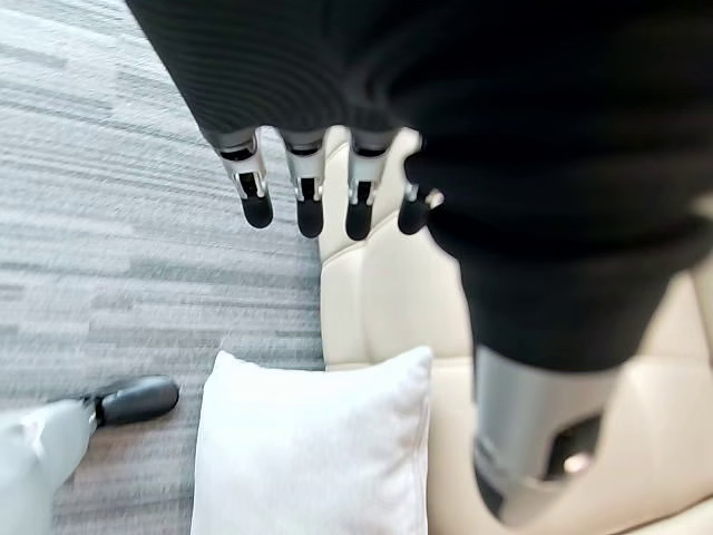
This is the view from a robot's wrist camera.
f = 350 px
Checking the point at (213, 280) against the point at (311, 76), the farther from the camera turns out to be the point at (213, 280).
As far as I can tell, the point at (567, 298) is 5.4 centimetres from the camera.
The distance from the camera to the point at (167, 229) is 62.4 centimetres.
The range from the camera to the point at (485, 348) is 6.7 centimetres.
Checking the point at (71, 50) against the point at (350, 446), the farther from the camera turns out to be the point at (71, 50).
The point at (485, 348) and the point at (567, 298) are 1.8 centimetres apart.
